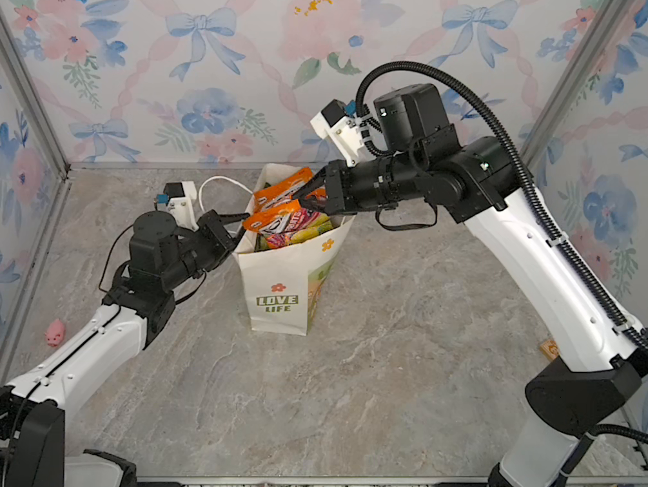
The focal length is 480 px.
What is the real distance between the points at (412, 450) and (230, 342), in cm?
37.0
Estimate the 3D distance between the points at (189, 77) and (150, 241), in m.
0.57
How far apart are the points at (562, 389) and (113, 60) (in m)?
0.98
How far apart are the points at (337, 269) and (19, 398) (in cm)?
70.7
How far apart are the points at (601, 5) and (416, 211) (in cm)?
54.0
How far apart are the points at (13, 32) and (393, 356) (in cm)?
99.6
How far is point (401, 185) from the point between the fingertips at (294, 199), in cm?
16.5
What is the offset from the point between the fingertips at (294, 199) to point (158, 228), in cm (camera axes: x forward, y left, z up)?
-3.4, 18.3, -4.0
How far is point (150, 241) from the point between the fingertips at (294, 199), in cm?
20.3
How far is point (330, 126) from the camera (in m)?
0.62
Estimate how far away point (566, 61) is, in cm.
103.3
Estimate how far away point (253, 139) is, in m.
1.21
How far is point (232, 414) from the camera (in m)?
0.85
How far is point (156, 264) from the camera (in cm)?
63.4
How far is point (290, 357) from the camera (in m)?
0.92
